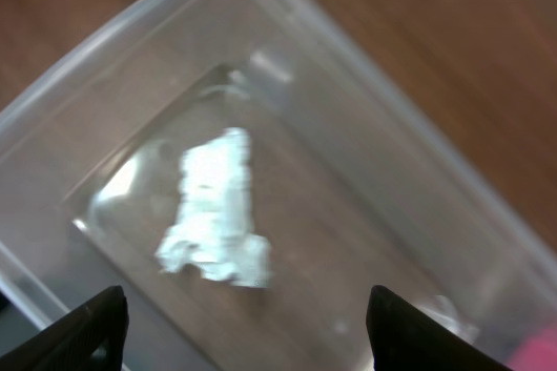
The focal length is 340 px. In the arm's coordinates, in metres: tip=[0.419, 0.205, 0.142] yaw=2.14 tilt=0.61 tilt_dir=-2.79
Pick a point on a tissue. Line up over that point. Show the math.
Tissue: pixel (211, 241)
Going straight down, the gripper lands at: (219, 262)
Error right in the image ~ -0.004 m
Error up in the image ~ 0.014 m
Image right, in the arm's axes = (cos(yaw), sin(yaw)) = (cos(2.14), sin(2.14)) = (-0.539, 0.842)
Image up, in the arm's axes = (-sin(yaw), cos(yaw)) = (-0.842, -0.539)
Move = error right * image right + error up * image up = -0.004 * (-0.539, 0.842) + 0.014 * (-0.842, -0.539) = (-0.010, -0.011) m
Target = tip + move = (0.419, 0.205) + (-0.010, -0.011) = (0.409, 0.194) m
Length of the move = sqrt((-0.010)**2 + (-0.011)**2) = 0.015 m
Lined up already (within 0.02 m)? 0.015 < 0.02, so yes
